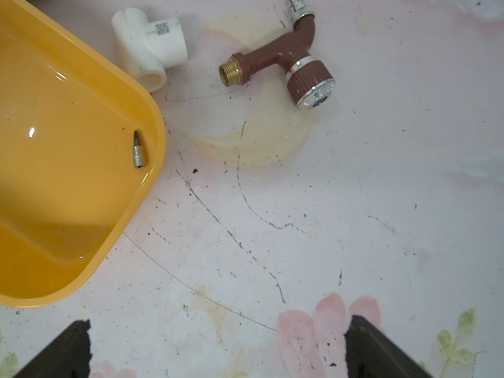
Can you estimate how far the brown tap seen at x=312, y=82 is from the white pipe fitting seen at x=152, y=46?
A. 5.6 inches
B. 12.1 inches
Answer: A.
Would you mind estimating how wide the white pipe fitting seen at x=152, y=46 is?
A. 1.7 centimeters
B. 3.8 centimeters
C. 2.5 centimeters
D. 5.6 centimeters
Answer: D.
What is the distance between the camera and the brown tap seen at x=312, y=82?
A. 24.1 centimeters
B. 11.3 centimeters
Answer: A.
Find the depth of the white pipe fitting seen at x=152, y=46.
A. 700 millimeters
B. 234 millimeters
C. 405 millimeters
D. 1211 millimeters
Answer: B.
